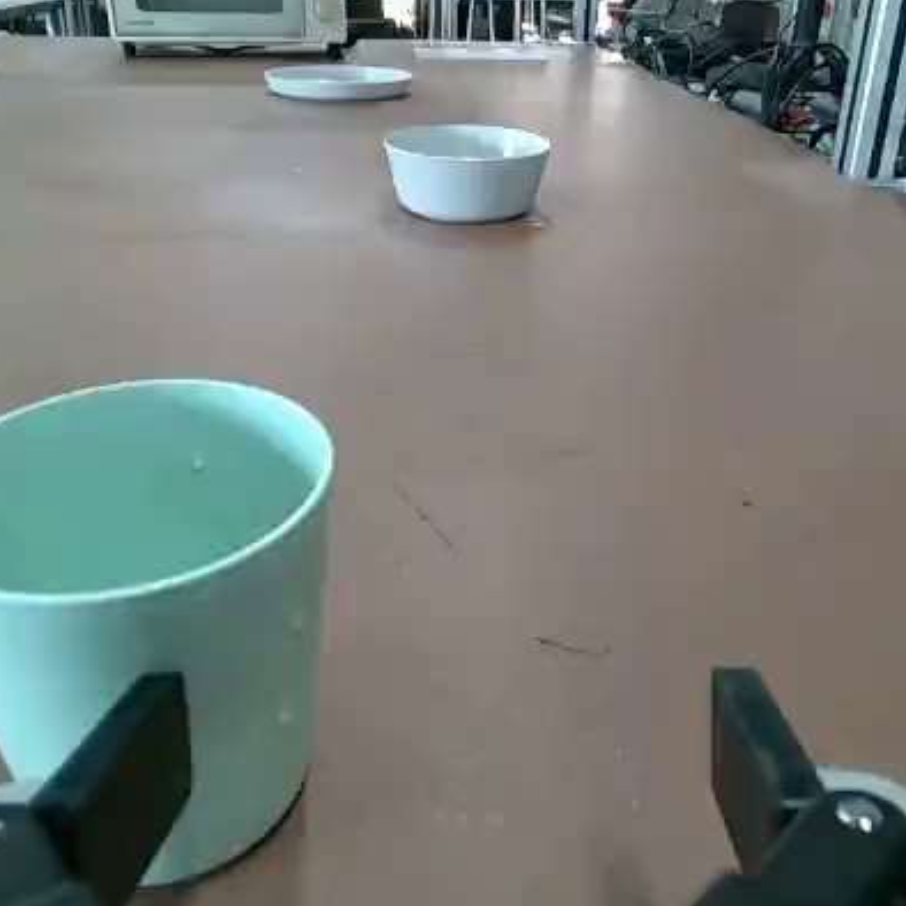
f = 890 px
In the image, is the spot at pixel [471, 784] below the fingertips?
Yes
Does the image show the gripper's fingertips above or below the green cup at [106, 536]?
Below
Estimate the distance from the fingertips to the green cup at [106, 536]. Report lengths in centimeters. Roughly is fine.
About 9cm
